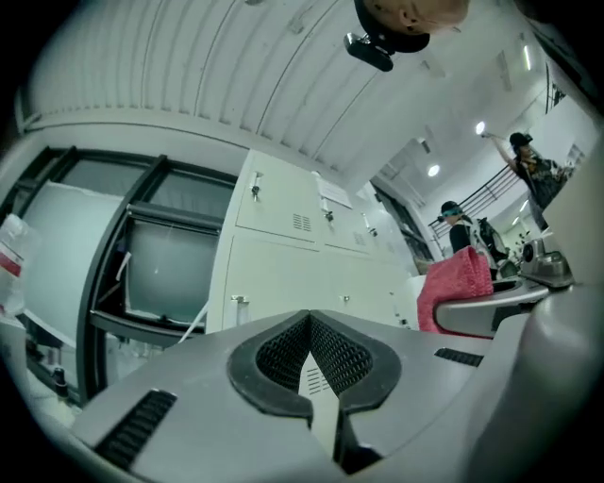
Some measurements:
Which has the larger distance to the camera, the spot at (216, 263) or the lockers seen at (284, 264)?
The lockers seen at (284, 264)
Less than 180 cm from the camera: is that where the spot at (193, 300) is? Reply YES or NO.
YES
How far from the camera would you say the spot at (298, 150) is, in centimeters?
About 153.5 cm
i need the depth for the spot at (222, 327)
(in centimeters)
About 22.8 cm
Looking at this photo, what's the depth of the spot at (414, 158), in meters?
About 3.453 m
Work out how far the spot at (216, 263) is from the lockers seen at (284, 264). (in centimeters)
About 16.7 cm
